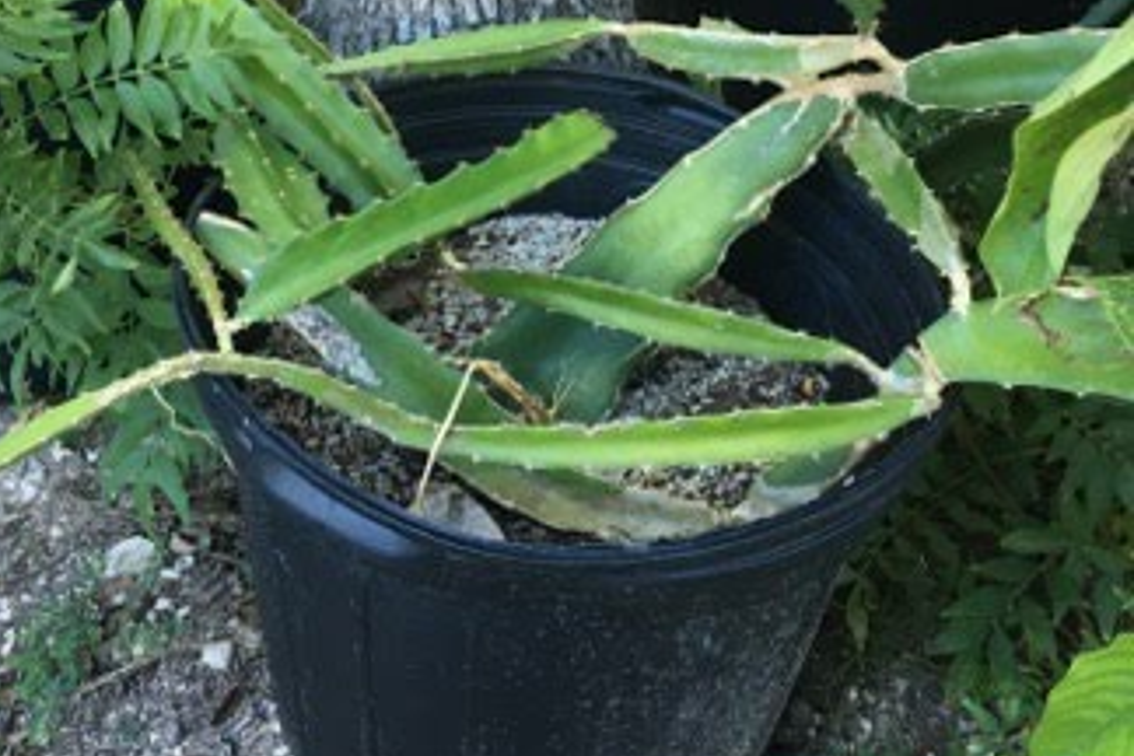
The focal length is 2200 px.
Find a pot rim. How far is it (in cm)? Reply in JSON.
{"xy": [582, 558], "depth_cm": 75.4}
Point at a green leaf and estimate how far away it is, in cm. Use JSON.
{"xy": [498, 439], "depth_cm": 76.1}
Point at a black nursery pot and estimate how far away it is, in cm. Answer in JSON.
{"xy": [561, 638], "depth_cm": 80.3}
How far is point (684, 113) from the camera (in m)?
0.954
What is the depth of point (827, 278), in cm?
92.5
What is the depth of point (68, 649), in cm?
102.0
